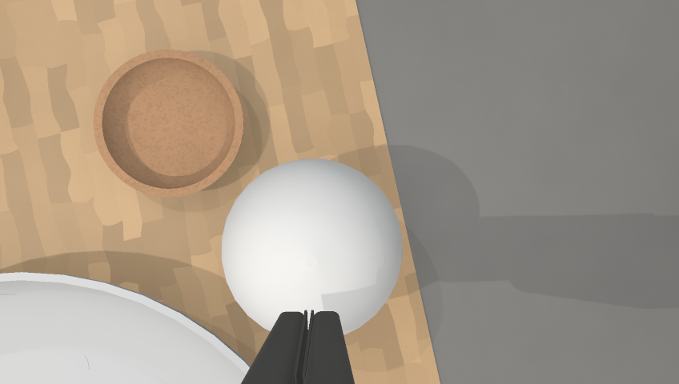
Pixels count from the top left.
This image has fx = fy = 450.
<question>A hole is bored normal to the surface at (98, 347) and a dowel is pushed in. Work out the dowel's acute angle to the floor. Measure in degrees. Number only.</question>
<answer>72</answer>
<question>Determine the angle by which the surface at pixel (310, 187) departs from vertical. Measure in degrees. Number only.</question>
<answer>48</answer>
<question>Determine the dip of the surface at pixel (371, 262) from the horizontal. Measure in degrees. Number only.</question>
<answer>37</answer>
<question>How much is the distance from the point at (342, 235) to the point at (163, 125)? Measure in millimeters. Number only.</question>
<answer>105</answer>
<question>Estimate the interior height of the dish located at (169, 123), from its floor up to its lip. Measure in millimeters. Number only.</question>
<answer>9</answer>
